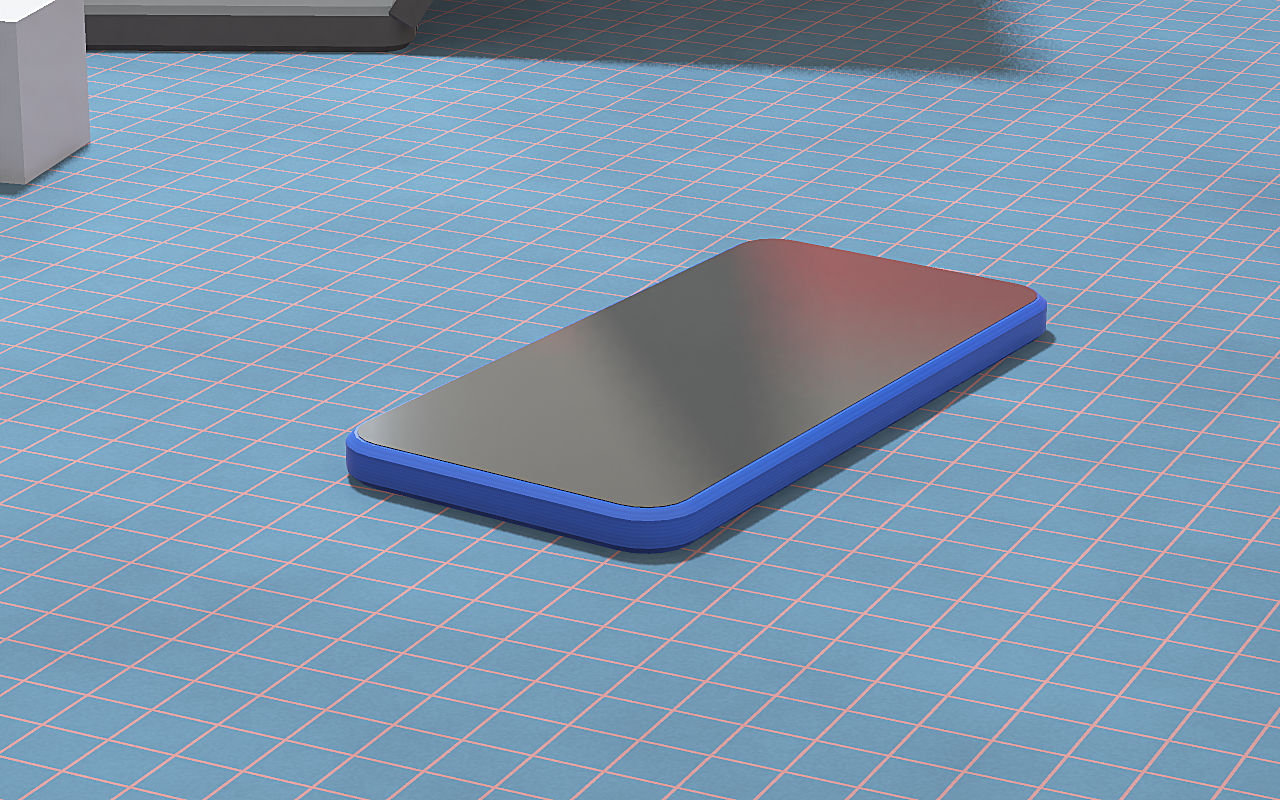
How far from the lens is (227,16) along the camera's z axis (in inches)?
35.19

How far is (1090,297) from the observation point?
0.712 metres

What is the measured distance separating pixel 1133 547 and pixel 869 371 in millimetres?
77

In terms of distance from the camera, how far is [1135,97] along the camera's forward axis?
861 mm

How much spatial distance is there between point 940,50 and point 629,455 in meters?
0.328

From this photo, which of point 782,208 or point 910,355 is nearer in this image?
point 910,355

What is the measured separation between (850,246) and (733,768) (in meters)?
0.255

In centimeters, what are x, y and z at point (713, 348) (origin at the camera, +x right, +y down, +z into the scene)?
(1.4, -1.0, 65.6)

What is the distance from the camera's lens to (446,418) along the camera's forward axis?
0.619 meters

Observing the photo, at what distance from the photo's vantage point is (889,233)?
2.470ft

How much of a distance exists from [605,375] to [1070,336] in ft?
0.340

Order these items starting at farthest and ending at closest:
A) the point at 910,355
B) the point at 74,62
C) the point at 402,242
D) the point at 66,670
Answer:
the point at 74,62, the point at 402,242, the point at 910,355, the point at 66,670

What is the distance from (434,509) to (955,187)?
22.4 centimetres

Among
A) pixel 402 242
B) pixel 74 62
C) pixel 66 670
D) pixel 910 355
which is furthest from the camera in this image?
pixel 74 62

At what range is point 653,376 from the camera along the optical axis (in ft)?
2.102

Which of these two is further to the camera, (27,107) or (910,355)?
(27,107)

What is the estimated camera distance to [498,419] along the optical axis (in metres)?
0.619

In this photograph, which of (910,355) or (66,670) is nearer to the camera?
(66,670)

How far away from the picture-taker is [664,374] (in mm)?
642

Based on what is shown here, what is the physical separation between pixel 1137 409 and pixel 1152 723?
13.8 centimetres

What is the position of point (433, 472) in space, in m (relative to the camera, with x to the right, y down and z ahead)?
(-0.035, 0.012, 0.599)

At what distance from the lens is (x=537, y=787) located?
500mm

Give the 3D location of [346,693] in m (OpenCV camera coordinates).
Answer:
(-0.045, 0.045, 0.529)
